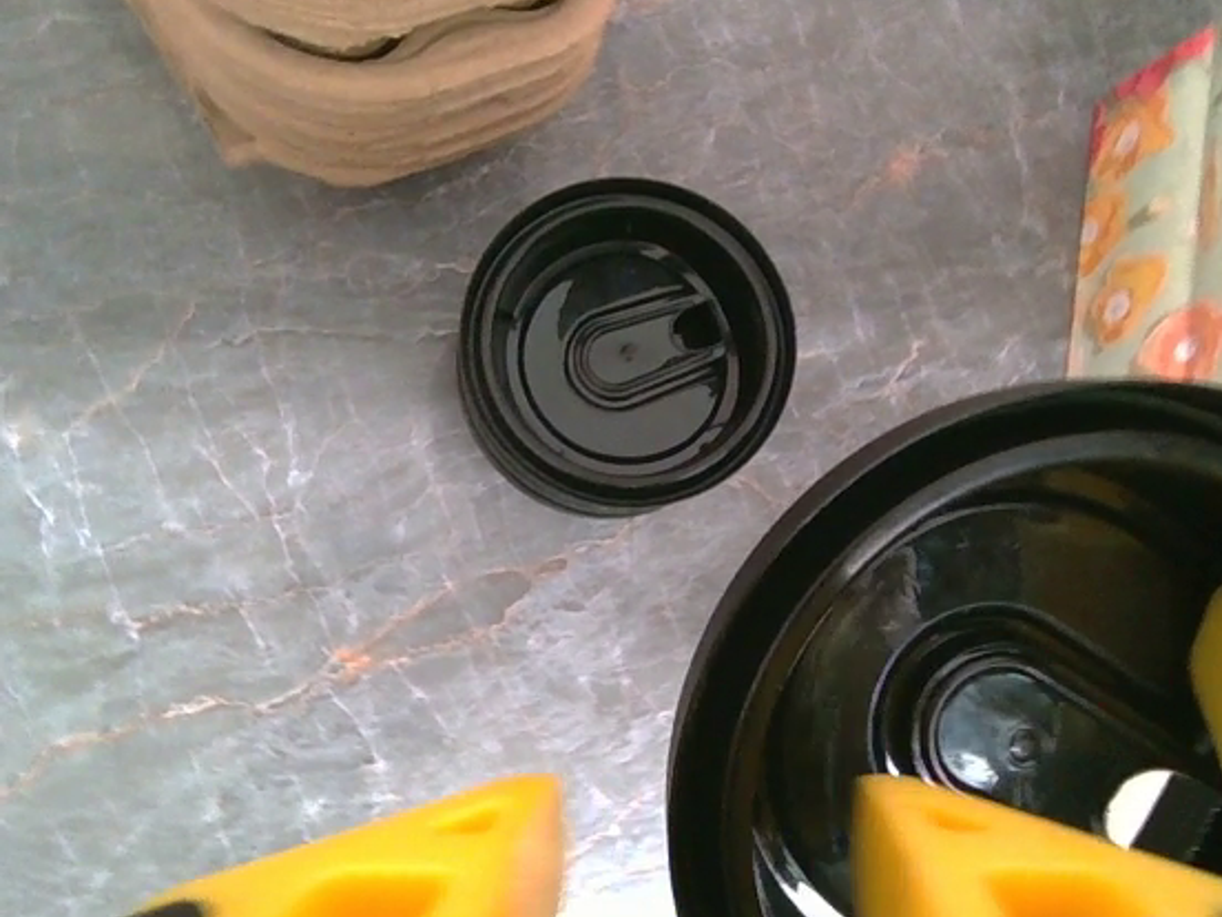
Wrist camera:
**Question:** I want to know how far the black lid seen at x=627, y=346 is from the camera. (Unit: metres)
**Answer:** approx. 0.249 m

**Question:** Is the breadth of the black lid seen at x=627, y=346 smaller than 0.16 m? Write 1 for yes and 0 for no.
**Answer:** 1

